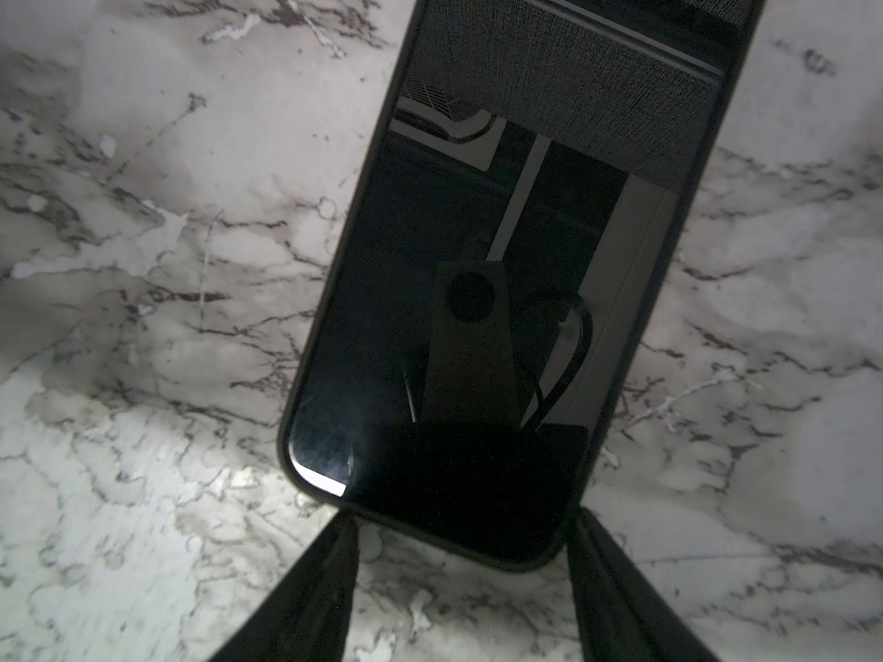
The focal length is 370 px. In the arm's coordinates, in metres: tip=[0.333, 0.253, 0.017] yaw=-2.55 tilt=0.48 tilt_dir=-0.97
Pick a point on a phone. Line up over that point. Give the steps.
Phone: at (552, 113)
Where the gripper would land: (461, 524)
Gap right in the image ≈ 0.024 m
Gap up in the image ≈ 0.099 m
Image right, in the arm's axes = (cos(yaw), sin(yaw)) = (cos(-2.55), sin(-2.55)) = (-0.830, -0.558)
Image up, in the arm's axes = (-sin(yaw), cos(yaw)) = (0.558, -0.830)
Move = gap right · image right + gap up · image up = 0.024 · (-0.830, -0.558) + 0.099 · (0.558, -0.830) = (0.035, -0.096) m
Goal = tip + move = (0.333, 0.253) + (0.035, -0.096) = (0.368, 0.157) m
Length of the move = √(0.035² + (-0.096)²) = 0.102 m
Already lined up (within 0.02 m)? 0.102 ≥ 0.02, so no
